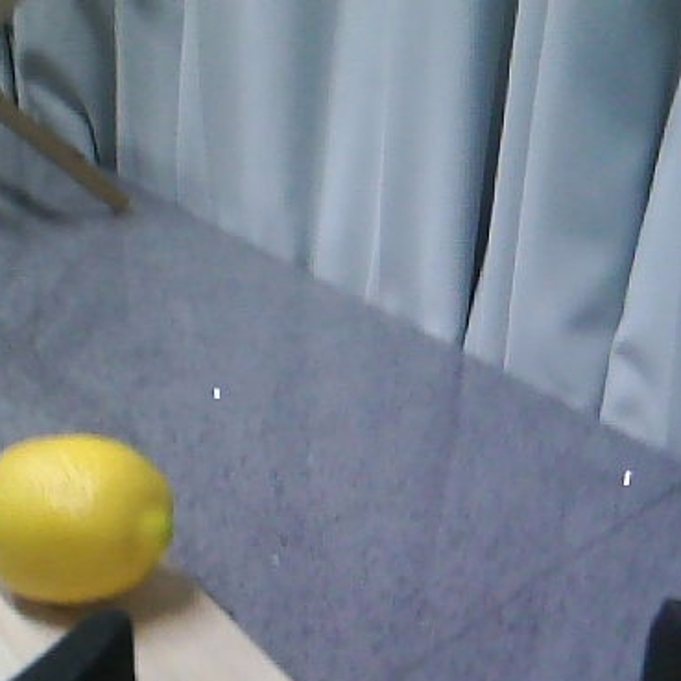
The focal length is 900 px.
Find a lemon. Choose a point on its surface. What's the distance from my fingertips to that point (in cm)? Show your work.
Where the fingertips would meet: at (407, 668), depth ~ 11.7 cm
Lemon: at (72, 508), depth ~ 34.3 cm
Ahead = object depth - fingertip depth = 34.3 - 11.7 = 22.6 cm
Right of the fingertips ~ -12.5 cm
Down from the fingertips ~ 0.0 cm
Straight-line distance = sqrt(ahead**2 + right**2 + down**2) = sqrt(22.6**2 + (-12.5)**2 + 0.0**2) = 25.8 cm
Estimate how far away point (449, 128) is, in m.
0.646
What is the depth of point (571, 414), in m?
0.630
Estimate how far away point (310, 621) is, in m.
0.415
